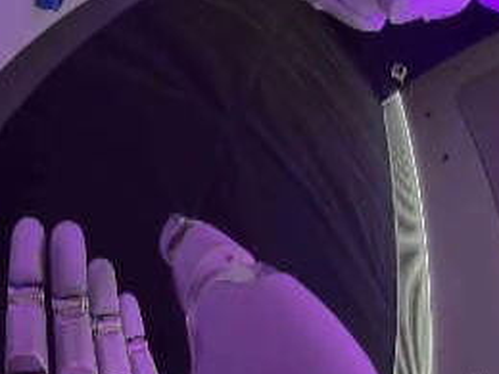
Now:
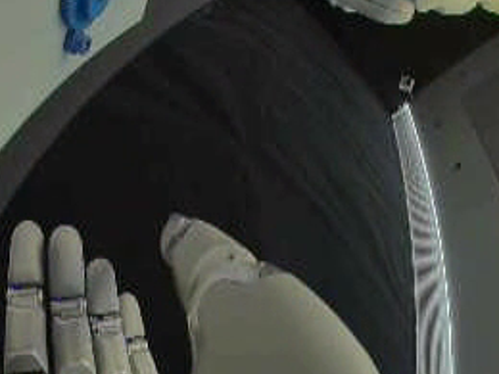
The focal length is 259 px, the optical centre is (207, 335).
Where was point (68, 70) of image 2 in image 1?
[39, 26]
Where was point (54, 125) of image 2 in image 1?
[26, 85]
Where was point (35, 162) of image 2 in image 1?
[5, 122]
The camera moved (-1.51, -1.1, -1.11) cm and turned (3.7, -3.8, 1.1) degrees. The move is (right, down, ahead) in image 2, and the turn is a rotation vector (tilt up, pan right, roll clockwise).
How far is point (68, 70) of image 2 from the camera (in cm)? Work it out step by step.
In image 1: (39, 26)
Lens distortion: too large to triangulate
Depth by eye ≈ 18.9 cm
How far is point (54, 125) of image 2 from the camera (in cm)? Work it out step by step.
In image 1: (26, 85)
Lens distortion: too large to triangulate
Depth by eye ≈ 23.6 cm
